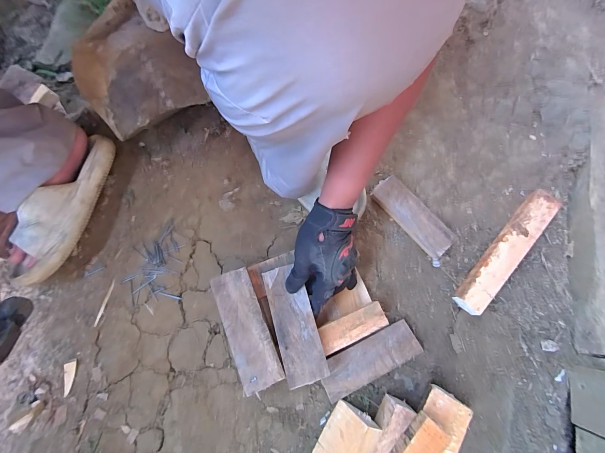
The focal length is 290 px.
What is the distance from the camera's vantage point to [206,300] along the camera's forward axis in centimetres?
53.0

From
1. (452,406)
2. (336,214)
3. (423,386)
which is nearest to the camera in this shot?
(336,214)

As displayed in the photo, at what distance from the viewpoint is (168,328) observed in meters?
0.515

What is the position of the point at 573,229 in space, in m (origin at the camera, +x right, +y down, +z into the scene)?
(0.509, 0.005, 0.548)

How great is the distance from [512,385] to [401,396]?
188 mm

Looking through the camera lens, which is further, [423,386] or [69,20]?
[69,20]

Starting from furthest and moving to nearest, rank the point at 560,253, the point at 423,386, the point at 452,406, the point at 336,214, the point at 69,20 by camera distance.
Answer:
the point at 69,20, the point at 560,253, the point at 423,386, the point at 452,406, the point at 336,214

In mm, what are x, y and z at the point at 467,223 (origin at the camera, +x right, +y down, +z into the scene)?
(327, -7, 579)

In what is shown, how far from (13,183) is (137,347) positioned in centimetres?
32.5

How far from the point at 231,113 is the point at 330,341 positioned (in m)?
0.363

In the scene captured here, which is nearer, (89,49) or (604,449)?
(604,449)

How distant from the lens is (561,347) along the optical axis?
1.661 feet

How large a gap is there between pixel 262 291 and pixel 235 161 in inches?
11.32

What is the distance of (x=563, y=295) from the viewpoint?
52.5 cm

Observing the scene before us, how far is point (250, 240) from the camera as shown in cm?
56.0

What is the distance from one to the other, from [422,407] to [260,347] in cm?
26.3

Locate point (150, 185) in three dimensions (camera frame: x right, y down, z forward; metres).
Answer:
(-0.305, -0.083, 0.588)

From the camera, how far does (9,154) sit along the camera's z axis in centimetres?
42.5

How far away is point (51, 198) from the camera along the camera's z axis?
18.68 inches

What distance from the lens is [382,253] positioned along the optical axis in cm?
56.2

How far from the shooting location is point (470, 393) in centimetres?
48.1

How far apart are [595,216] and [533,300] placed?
7.15 inches

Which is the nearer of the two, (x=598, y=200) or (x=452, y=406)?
(x=452, y=406)
